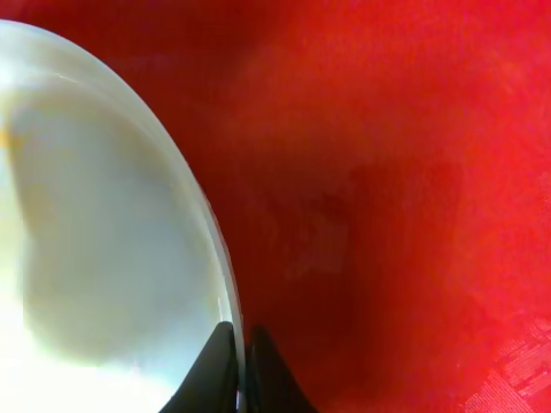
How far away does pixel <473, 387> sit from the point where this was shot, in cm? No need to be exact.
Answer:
9 cm
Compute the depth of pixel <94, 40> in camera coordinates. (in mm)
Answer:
119 mm
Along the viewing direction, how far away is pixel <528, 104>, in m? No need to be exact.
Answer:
0.09 m
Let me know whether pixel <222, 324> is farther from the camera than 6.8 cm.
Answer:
yes
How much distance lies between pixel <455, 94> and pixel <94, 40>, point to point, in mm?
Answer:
110 mm
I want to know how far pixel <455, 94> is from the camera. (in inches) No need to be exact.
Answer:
4 in
